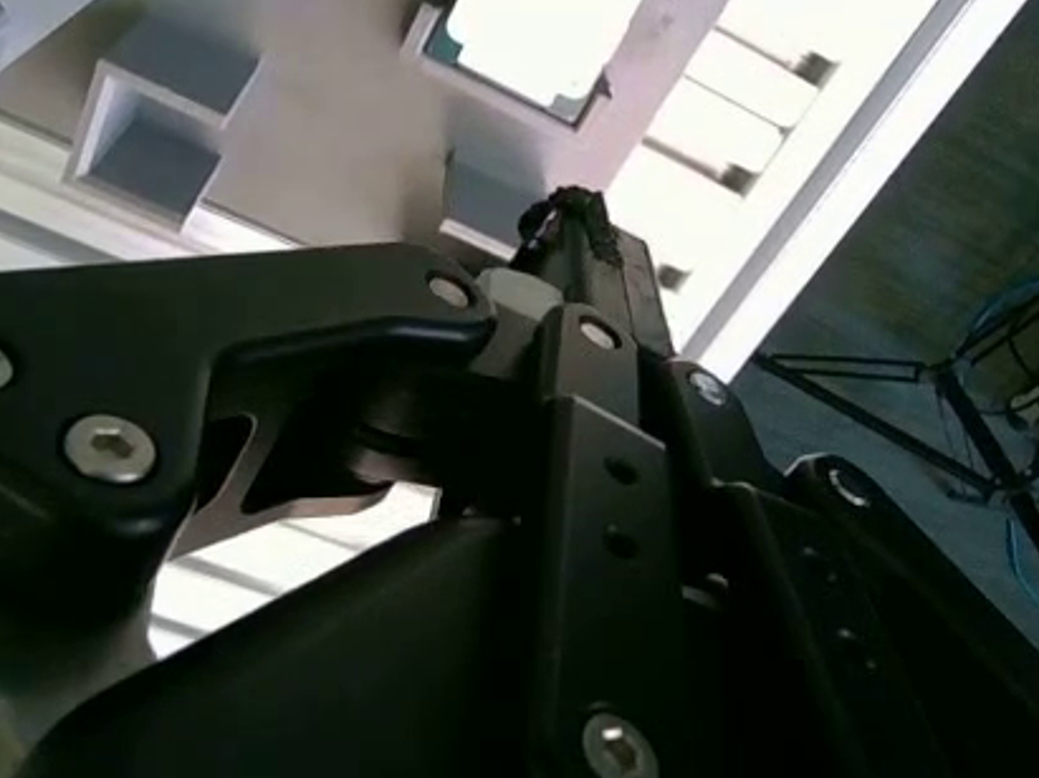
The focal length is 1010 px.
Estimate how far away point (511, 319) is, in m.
0.128
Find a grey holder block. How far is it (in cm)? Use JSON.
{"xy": [170, 89], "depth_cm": 24.7}
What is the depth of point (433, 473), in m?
0.119
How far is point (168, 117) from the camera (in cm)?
28.9
